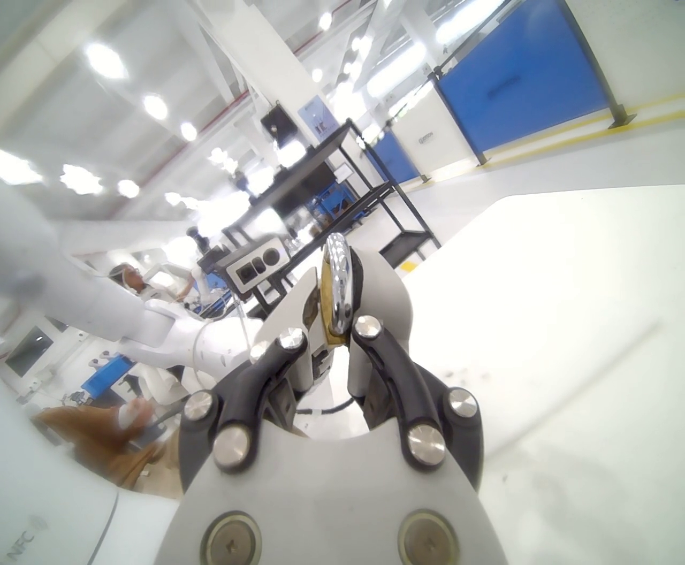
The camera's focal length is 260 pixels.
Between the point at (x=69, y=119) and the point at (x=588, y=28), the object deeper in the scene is the point at (x=69, y=119).
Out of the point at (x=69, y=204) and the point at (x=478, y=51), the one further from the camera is the point at (x=69, y=204).
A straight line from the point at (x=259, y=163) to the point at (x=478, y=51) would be 4.4 m long.
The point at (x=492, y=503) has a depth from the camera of 0.2 m.
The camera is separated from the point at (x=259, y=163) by 5.3 m.
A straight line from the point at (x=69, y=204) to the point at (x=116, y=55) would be 2.6 m long.
